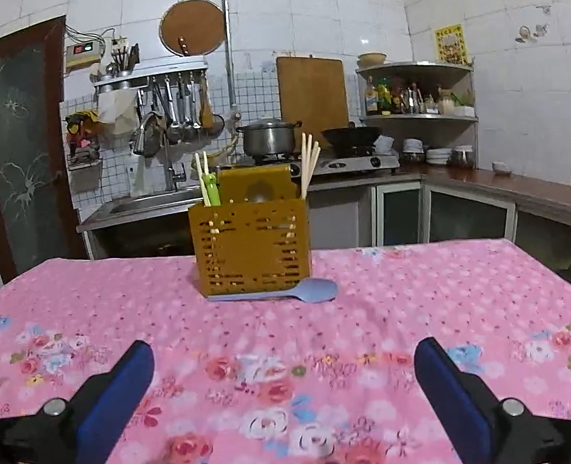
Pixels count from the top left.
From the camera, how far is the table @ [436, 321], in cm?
32.0
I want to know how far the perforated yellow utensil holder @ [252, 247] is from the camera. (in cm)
40.4
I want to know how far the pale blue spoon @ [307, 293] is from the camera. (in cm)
40.4
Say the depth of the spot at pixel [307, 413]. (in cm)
22.2
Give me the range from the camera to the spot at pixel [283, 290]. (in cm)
41.7
